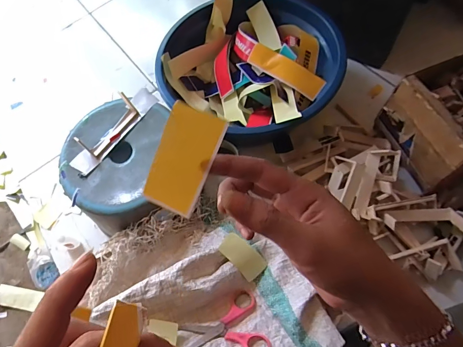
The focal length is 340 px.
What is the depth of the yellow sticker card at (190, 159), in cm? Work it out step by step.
Edges: (203, 111), (162, 207)
True size ≈ 7.9 cm
Size in the image = √((203 − 162)² + (207 − 111)²) = 104 px
Depth = focal length × true size ÷ size in the image = 340 × 7.9 ÷ 104 = 25.8 cm
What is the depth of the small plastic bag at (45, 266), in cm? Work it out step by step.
Edges: (31, 250), (49, 286)
True size ≈ 9.6 cm
Size in the image = √((49 − 31)² + (286 − 250)²) = 40 px
Depth = focal length × true size ÷ size in the image = 340 × 9.6 ÷ 40 = 81.6 cm
